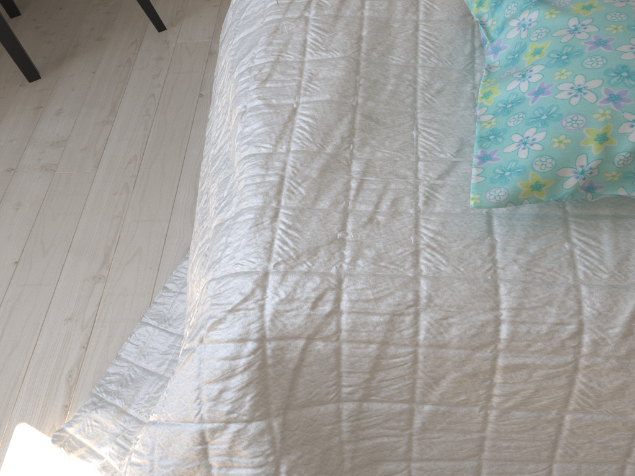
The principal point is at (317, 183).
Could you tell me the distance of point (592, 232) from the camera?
0.59 meters

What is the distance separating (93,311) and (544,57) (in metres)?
1.00

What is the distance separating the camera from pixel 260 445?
1.89 ft

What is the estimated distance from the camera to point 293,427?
590 mm

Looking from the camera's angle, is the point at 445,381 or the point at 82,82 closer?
the point at 445,381

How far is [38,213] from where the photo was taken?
1.33m

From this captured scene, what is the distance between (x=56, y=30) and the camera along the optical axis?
177 centimetres

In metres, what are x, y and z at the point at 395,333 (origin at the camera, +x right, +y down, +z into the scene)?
(0.08, 0.16, 0.57)

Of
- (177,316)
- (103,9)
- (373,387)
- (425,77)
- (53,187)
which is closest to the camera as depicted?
(373,387)

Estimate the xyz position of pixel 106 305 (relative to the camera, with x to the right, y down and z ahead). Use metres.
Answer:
(-0.45, 0.26, 1.16)

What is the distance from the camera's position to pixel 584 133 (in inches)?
21.5

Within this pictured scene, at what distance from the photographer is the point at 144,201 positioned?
4.32 ft

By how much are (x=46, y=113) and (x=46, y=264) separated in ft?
1.66

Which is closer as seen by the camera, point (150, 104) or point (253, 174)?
point (253, 174)

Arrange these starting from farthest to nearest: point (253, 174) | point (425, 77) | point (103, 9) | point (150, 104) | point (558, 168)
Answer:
1. point (103, 9)
2. point (150, 104)
3. point (425, 77)
4. point (253, 174)
5. point (558, 168)

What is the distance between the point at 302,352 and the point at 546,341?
0.25 metres

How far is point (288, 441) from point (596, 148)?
0.44m

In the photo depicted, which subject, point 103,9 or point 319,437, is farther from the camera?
point 103,9

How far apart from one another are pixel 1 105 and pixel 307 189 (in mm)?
1305

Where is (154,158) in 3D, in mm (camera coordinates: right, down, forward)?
(-418, -63, 1399)

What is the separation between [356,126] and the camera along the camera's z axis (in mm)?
709

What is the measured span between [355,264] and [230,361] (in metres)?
0.17

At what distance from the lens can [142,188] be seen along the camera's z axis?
1343 millimetres
